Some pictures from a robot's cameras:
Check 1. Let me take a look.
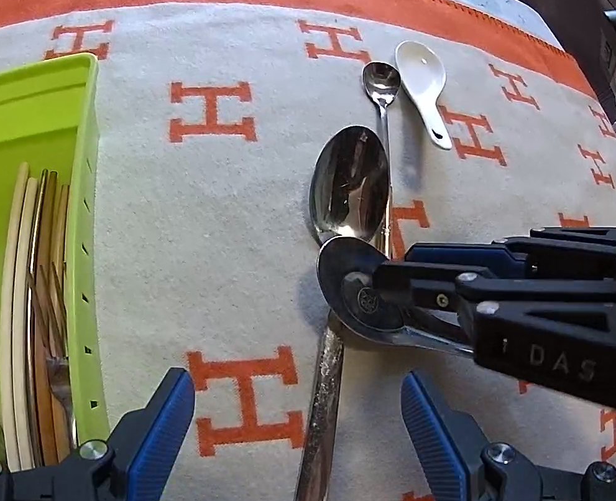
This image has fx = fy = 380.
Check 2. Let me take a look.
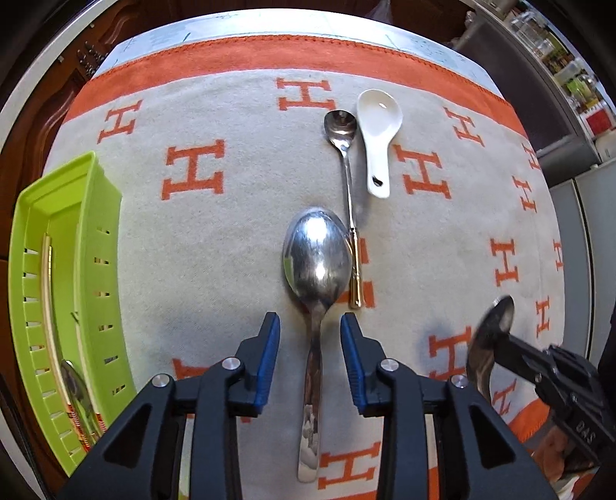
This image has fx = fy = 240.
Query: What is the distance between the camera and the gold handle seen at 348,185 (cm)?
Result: 15.5 cm.
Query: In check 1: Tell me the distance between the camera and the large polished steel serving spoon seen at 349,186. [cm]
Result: 18.0 cm.
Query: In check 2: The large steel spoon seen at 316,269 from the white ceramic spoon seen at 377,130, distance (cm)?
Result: 11.7 cm.
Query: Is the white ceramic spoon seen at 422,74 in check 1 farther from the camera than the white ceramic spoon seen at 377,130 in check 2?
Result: Yes.
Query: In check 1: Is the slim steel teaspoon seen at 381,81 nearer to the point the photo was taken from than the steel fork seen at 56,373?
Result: No.
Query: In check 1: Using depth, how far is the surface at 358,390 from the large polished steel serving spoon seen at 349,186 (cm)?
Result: 9.5 cm.
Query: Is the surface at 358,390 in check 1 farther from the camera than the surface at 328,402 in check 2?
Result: Yes.
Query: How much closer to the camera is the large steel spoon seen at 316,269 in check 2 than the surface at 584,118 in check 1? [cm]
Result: 19.1 cm.
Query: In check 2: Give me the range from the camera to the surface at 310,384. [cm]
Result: 12.7 cm.
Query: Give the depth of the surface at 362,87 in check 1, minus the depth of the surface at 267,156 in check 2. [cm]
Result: 8.1 cm.
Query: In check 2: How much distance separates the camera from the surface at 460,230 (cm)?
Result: 16.3 cm.
